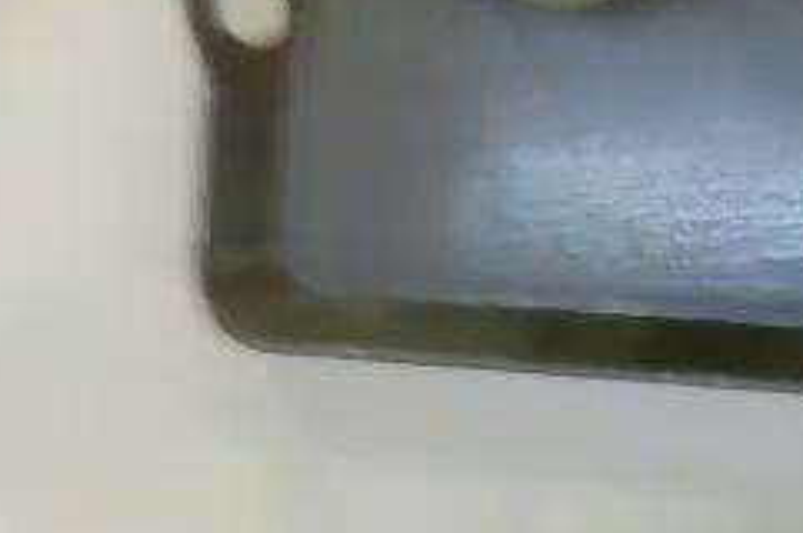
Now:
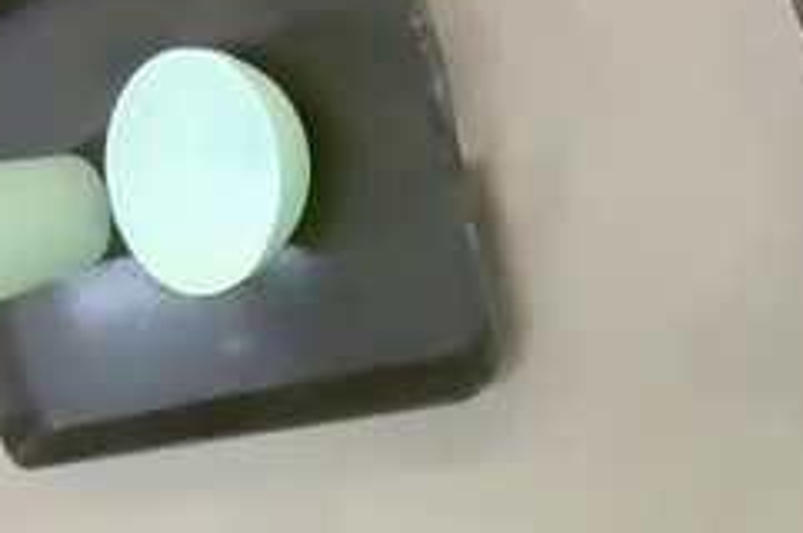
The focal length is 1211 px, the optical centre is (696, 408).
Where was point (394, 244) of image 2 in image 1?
out of view
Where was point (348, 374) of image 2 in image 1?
out of view
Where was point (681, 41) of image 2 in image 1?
out of view
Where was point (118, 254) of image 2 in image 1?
out of view
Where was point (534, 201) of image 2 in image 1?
out of view
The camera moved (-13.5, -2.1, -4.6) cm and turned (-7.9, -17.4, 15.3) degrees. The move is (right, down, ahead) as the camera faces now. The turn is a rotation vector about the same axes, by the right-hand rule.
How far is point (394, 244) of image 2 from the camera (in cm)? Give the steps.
In image 1: out of view, so can't triangulate
Depth by eye ~ 54.6 cm
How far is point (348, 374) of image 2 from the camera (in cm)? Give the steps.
In image 1: out of view, so can't triangulate
Depth by eye ~ 57.8 cm
